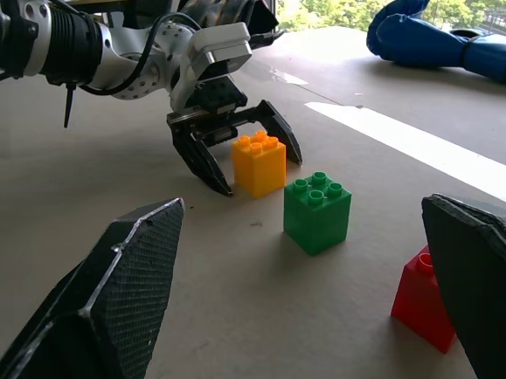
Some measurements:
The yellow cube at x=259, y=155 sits 10.3 in from the camera.
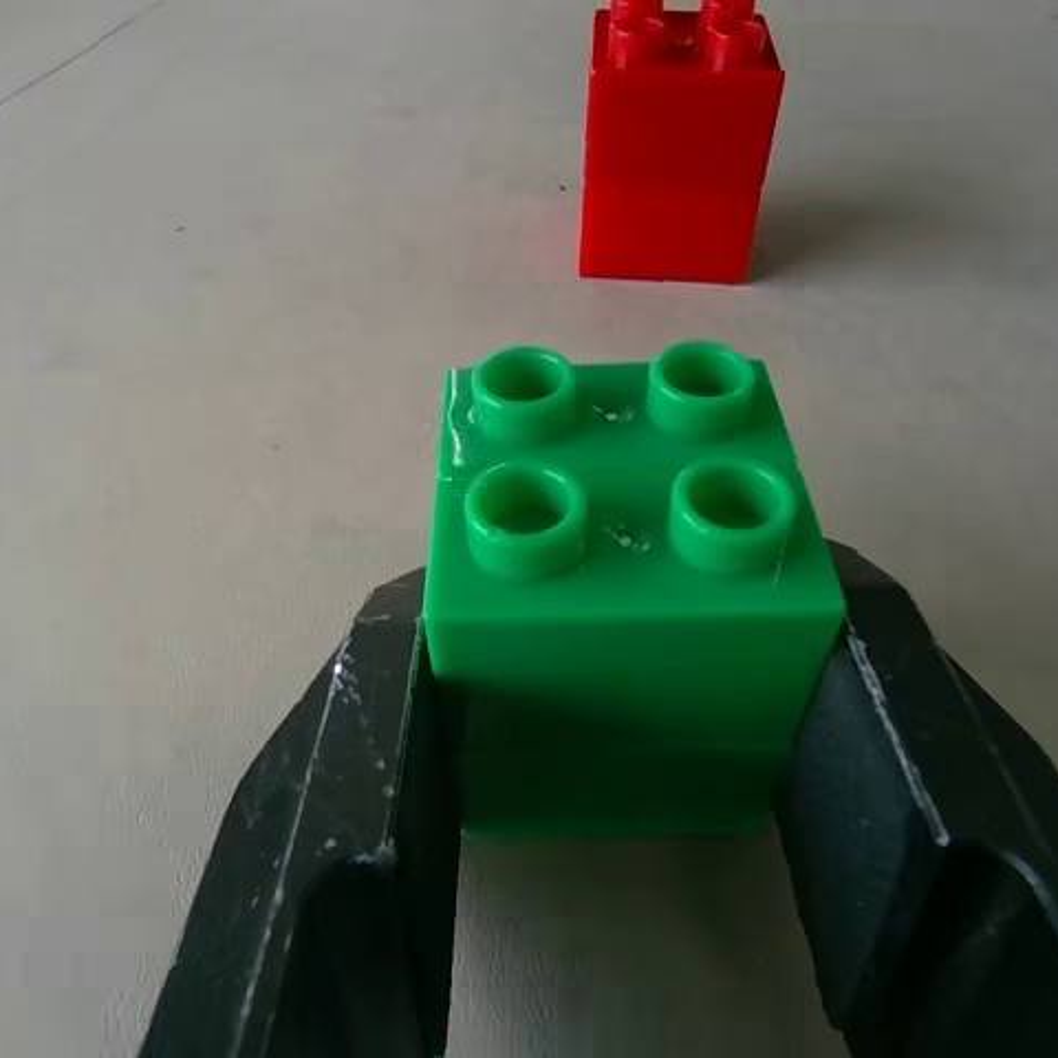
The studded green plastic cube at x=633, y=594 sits 2.7 in from the camera.
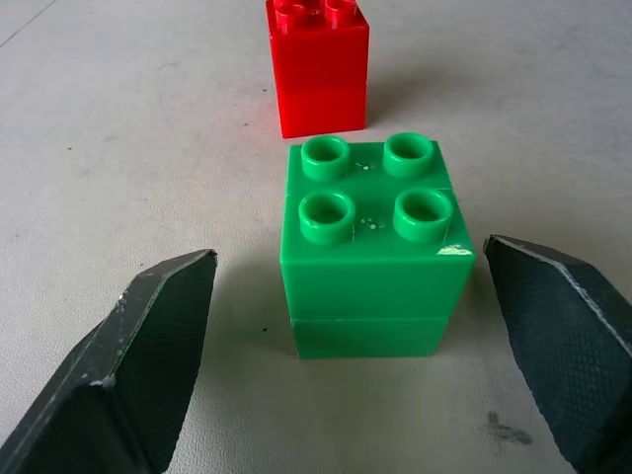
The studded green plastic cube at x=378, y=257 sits 2.6 in from the camera.
